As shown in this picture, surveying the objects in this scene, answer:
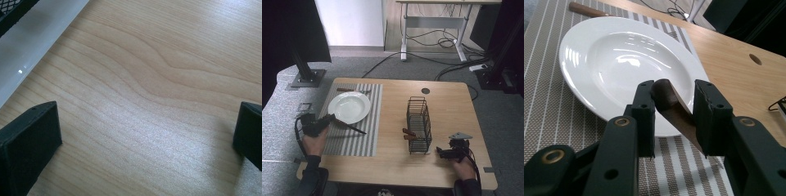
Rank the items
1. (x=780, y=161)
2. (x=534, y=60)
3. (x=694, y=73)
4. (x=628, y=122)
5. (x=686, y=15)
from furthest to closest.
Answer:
(x=686, y=15)
(x=694, y=73)
(x=534, y=60)
(x=628, y=122)
(x=780, y=161)

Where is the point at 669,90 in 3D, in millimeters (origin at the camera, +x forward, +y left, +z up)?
(95, -8, 4)

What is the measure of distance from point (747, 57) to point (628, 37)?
39.3cm

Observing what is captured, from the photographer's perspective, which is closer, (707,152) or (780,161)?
(780,161)

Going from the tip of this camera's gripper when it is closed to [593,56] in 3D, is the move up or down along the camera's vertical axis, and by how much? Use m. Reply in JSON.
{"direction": "up", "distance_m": 0.056}

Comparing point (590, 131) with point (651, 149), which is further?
point (590, 131)

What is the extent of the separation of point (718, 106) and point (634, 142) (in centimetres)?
4.2

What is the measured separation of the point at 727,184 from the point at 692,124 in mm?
165

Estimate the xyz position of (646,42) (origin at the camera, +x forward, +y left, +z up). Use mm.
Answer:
(297, 14, 93)

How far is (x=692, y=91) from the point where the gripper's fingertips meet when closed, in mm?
156

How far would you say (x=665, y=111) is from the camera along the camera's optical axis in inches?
3.73

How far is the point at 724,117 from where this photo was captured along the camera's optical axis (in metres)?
0.079

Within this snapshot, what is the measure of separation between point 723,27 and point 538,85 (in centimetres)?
206.3

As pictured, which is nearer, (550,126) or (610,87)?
(550,126)

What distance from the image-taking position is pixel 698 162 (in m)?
0.224

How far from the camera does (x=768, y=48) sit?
60.48 inches

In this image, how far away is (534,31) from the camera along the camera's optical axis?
0.809ft

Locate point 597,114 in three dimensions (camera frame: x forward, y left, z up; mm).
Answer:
(169, 54, -15)

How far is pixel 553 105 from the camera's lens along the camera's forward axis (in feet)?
0.640

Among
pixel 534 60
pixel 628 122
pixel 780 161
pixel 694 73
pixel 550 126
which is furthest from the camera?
pixel 694 73

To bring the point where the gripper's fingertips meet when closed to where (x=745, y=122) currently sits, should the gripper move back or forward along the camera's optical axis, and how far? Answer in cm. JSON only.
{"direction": "back", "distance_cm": 3.7}

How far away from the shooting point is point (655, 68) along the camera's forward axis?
29.2 centimetres

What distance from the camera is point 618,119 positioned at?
7.7 cm

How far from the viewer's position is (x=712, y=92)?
0.092 meters

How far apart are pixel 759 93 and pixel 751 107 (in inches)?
2.97

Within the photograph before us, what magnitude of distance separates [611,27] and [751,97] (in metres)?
0.315

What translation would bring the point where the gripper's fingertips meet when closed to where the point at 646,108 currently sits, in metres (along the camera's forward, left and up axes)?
(-0.030, 0.019, -0.003)
